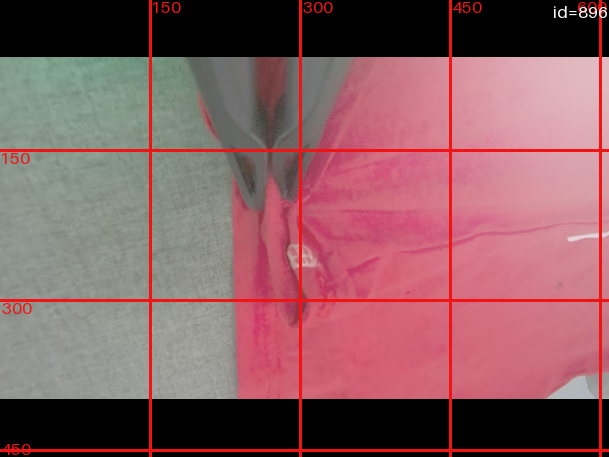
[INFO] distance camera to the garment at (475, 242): 0.124 metres
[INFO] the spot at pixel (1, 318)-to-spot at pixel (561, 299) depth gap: 0.082 metres
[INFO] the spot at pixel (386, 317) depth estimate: 0.127 metres
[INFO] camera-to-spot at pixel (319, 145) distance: 0.095 metres
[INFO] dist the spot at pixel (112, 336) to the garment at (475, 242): 0.129 metres
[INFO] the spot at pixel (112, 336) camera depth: 0.103 metres
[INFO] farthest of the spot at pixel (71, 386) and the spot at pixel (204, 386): The spot at pixel (204, 386)
